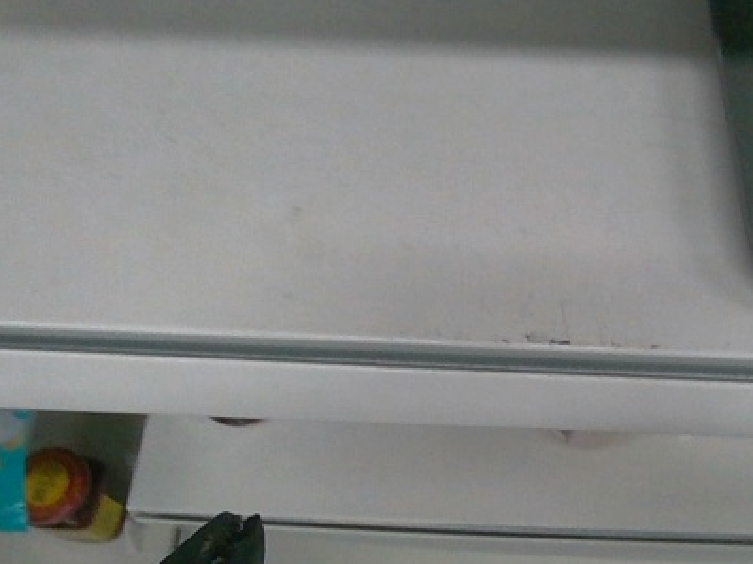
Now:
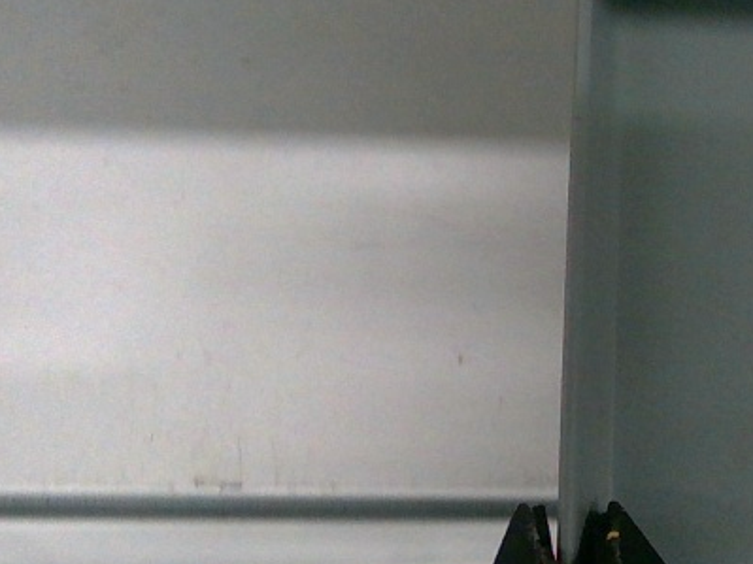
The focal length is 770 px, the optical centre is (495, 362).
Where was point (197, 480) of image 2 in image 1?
[528, 336]
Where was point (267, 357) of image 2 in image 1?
[578, 235]
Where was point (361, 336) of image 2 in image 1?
[663, 220]
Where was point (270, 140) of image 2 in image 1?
[556, 56]
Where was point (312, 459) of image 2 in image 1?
[630, 323]
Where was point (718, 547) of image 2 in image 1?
out of view
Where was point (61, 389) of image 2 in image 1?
[394, 256]
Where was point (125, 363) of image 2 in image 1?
[450, 235]
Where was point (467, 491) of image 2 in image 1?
out of view
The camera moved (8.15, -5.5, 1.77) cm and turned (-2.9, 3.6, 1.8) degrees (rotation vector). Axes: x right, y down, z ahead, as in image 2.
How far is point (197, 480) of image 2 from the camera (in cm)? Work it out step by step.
Match in image 1: (528, 336)
Lens distortion: small
With the camera's turn undone = (528, 336) rotated by (2.9, -3.6, -1.8) degrees = (478, 297)
Disparity in x = 478 - 197 = 281 px
Pixels from centre = 478 - 495 = -17 px
Depth = (focal length × move right - pixels from centre × move ahead) / disparity = (770 × 8.15 - (-17) × 1.77) / 281 = (6275.5 - (-30.09)) / 281 = 6305.59 / 281 = 22.4 cm
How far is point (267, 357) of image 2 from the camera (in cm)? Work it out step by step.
Match in image 1: (578, 235)
Lens distortion: small
With the camera's turn undone = (578, 235) rotated by (2.9, -3.6, -1.8) degrees = (525, 193)
Disparity in x = 525 - 267 = 258 px
Pixels from centre = 525 - 495 = 30 px
Depth = (focal length × move right - pixels from centre × move ahead) / disparity = (770 × 8.15 - 30 × 1.77) / 258 = (6275.5 - 53.1) / 258 = 6222.4 / 258 = 24.1 cm
